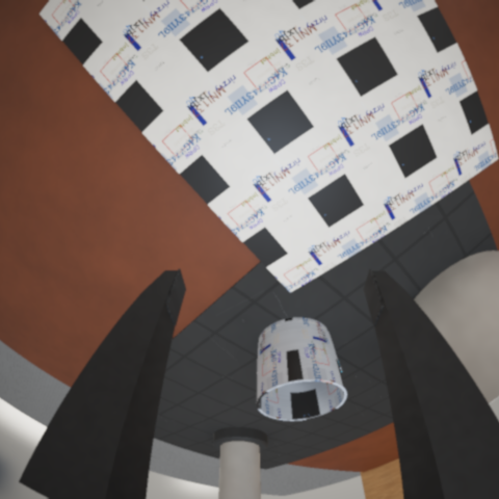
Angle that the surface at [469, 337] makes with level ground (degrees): 85
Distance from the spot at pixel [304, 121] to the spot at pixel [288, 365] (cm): 17.3
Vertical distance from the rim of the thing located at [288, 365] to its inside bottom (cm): 6.6
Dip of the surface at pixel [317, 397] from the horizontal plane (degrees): 88
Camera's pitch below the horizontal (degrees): 58
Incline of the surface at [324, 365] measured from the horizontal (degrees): 88
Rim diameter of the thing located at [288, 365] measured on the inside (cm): 7.1
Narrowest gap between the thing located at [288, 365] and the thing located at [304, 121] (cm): 3.1
